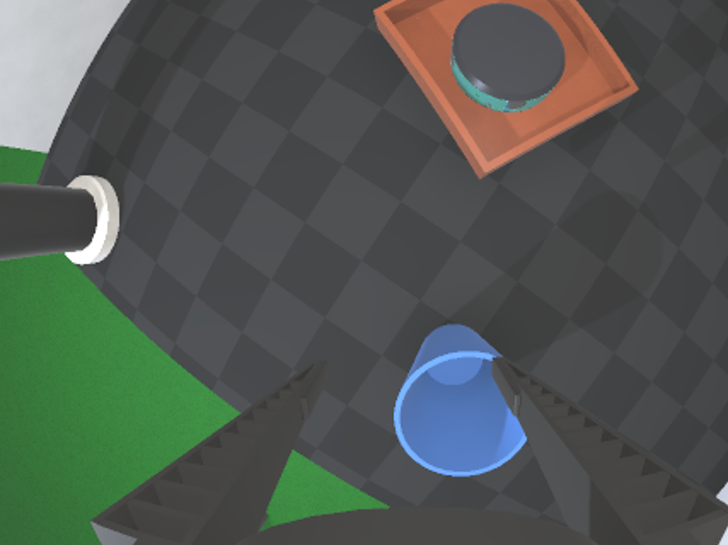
Tell me the distance from the camera to the can seen at (x=507, y=57). Measure in millimetres.
Answer:
236
What's the depth to the tray seen at (x=490, y=126) in millimetres?
Answer:
276
how far between the spot at (x=273, y=91) and the spot at (x=242, y=370)
Measure in millimetres.
Answer:
241
From where the camera stands, is the spot at (x=242, y=370) or the cup seen at (x=456, y=406) closer?
Answer:
cup seen at (x=456, y=406)
how far away is the cup seen at (x=456, y=406) from the spot at (x=335, y=41)
Measure in millimetres.
Answer:
306
Which one is closer to the lens, the spot at (x=80, y=384) or the spot at (x=335, y=41), in this image?
Answer:
spot at (x=335, y=41)
Compute the depth of the spot at (x=358, y=125) in camera coordinates. Measure in millimetres.
Answer:
295
